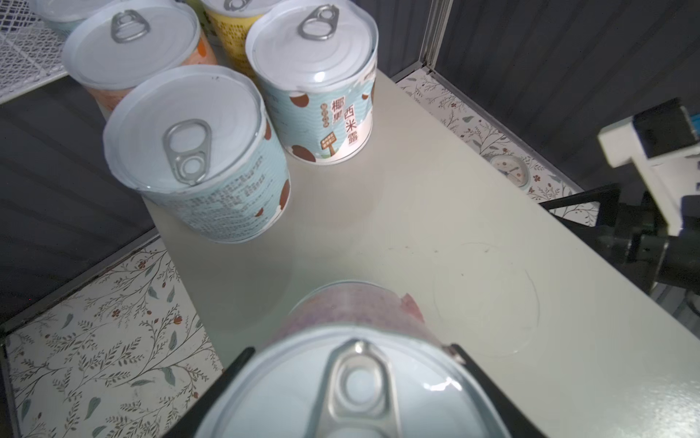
Pixel (139, 174) and pixel (250, 344): which one is nearer to the camera?
A: pixel (250, 344)
B: pixel (139, 174)
Answer: B
Measure the straight-line distance from pixel (534, 254) to pixel (447, 255).
A: 182 millimetres
B: 99 millimetres
C: 54 millimetres
D: 336 millimetres
Answer: C
Tell me how far into the scene pixel (150, 98) sits, measured from the camera.
A: 263 millimetres
B: 126 millimetres
Answer: B
What's the camera's distance to pixel (534, 254)?
A: 405 millimetres
B: 94 millimetres
C: 249 millimetres
D: 153 millimetres
Answer: D
